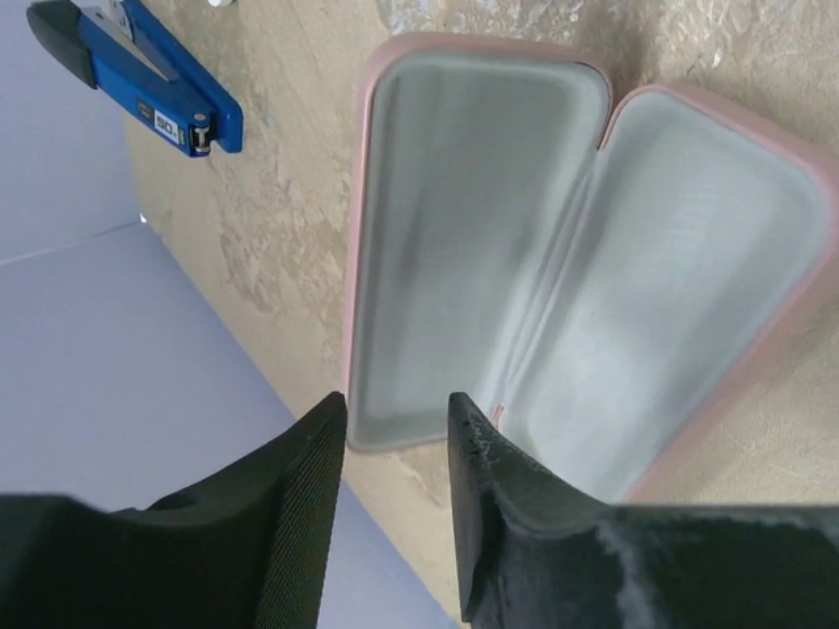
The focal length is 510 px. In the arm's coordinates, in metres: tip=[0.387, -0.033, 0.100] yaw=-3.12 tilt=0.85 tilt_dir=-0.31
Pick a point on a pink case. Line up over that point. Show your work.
Pink case: pixel (577, 249)
Going straight down, the gripper lands at: (553, 308)
Error right in the picture ≈ 0.004 m
Error up in the picture ≈ 0.025 m
Picture right, in the arm's axes = (cos(yaw), sin(yaw)) = (cos(-3.12), sin(-3.12)) = (-1.000, -0.022)
Picture up, in the arm's axes = (-sin(yaw), cos(yaw)) = (0.022, -1.000)
Move = error right · picture right + error up · picture up = 0.004 · (-1.000, -0.022) + 0.025 · (0.022, -1.000) = (-0.003, -0.025) m
Goal = tip + move = (0.387, -0.033) + (-0.003, -0.025) = (0.384, -0.058) m
Length of the move = √((-0.003)² + (-0.025)²) = 0.025 m
Lined up before moving (within 0.02 m)? 0.025 ≥ 0.02, so no
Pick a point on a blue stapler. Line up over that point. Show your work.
Blue stapler: pixel (157, 92)
Going straight down, the gripper lands at: (553, 308)
Error right in the picture ≈ -0.248 m
Error up in the picture ≈ 0.049 m
Picture right, in the arm's axes = (cos(yaw), sin(yaw)) = (cos(-3.12), sin(-3.12)) = (-1.000, -0.022)
Picture up, in the arm's axes = (-sin(yaw), cos(yaw)) = (0.022, -1.000)
Move = error right · picture right + error up · picture up = -0.248 · (-1.000, -0.022) + 0.049 · (0.022, -1.000) = (0.249, -0.044) m
Goal = tip + move = (0.387, -0.033) + (0.249, -0.044) = (0.636, -0.077) m
Length of the move = √(0.249² + (-0.044)²) = 0.253 m
Lined up before moving (within 0.02 m)? 0.253 ≥ 0.02, so no
